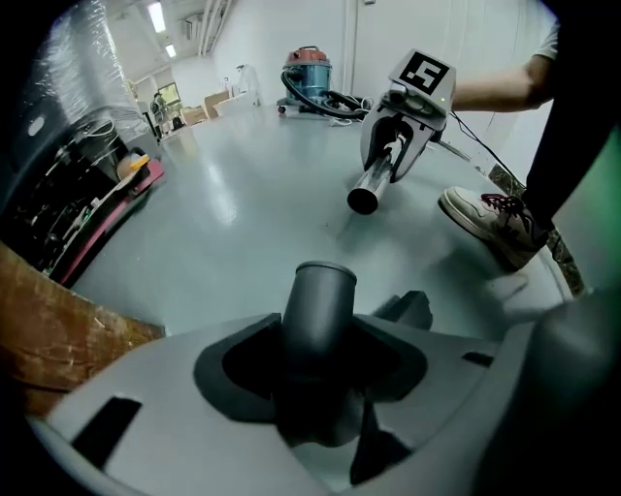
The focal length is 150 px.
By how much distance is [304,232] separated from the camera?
0.21 m

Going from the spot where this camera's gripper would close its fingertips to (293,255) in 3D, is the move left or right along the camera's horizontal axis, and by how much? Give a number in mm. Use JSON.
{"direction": "left", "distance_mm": 29}

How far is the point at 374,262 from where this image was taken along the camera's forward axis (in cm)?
18.5

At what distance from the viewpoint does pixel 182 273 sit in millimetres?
173

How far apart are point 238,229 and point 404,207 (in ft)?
0.98

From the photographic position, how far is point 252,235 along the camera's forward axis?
20.9 centimetres

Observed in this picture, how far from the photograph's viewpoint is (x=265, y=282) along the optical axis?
0.17m

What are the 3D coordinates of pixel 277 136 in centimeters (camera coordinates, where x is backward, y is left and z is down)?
(-48.4, 12.1, -42.3)

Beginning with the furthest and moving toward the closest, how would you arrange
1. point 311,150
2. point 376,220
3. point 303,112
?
point 303,112
point 311,150
point 376,220

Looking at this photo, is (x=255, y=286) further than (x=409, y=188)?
No

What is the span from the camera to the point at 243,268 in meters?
0.18

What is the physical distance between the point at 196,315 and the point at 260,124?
2.988 ft

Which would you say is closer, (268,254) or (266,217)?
(268,254)

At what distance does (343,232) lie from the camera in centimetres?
21.3

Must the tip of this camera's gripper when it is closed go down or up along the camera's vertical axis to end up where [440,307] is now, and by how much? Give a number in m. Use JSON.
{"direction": "down", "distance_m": 0.029}

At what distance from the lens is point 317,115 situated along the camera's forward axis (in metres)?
0.73

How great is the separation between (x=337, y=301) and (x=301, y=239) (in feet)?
0.42

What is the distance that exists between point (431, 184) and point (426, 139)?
8.84 inches

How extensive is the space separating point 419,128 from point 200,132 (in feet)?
4.30

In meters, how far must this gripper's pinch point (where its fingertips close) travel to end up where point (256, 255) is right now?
0.12

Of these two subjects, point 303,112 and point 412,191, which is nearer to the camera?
point 412,191

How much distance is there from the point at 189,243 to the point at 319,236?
0.21 meters

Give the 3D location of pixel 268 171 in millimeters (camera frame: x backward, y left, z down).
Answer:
(-315, 96, -171)

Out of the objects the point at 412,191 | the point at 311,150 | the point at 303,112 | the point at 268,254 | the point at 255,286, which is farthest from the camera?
the point at 303,112

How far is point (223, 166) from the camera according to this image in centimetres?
35.4

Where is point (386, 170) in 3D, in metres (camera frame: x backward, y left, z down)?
(-0.178, -0.108, -0.105)

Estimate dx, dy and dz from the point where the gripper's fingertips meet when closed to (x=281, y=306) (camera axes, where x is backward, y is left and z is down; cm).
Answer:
(-4.4, 3.8, 1.6)
